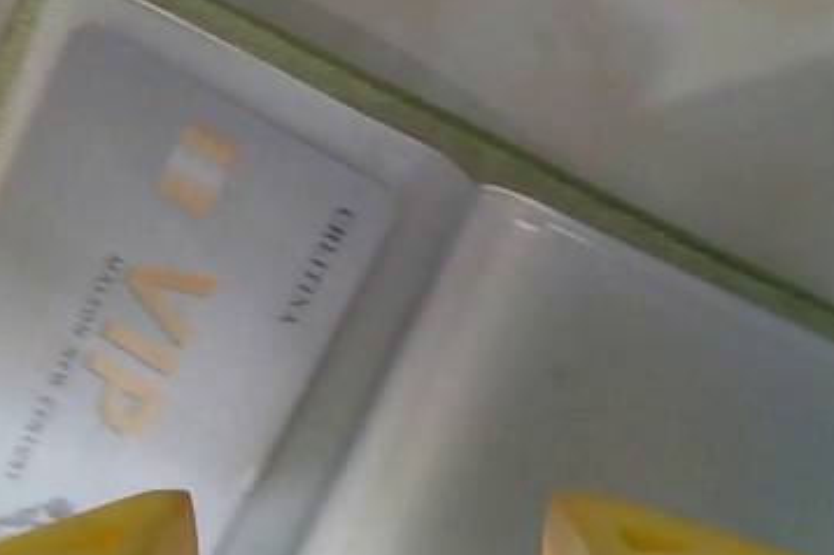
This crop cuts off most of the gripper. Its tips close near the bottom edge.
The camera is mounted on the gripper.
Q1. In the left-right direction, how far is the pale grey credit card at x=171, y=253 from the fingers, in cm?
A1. 2.8 cm to the left

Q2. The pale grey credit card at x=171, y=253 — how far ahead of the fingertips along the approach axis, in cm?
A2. 4.5 cm

